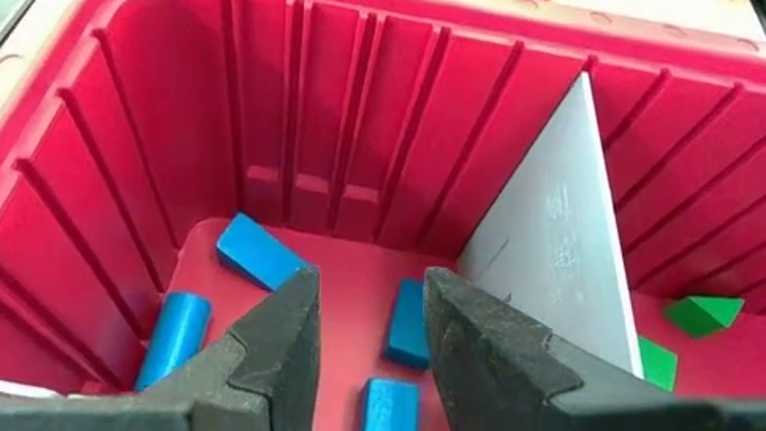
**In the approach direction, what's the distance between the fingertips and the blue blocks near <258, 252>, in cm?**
Around 22.2 cm forward.

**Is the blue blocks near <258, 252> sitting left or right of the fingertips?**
Left!

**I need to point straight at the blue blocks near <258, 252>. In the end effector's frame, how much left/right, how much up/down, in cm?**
Move 5.7 cm left and 9.9 cm down.

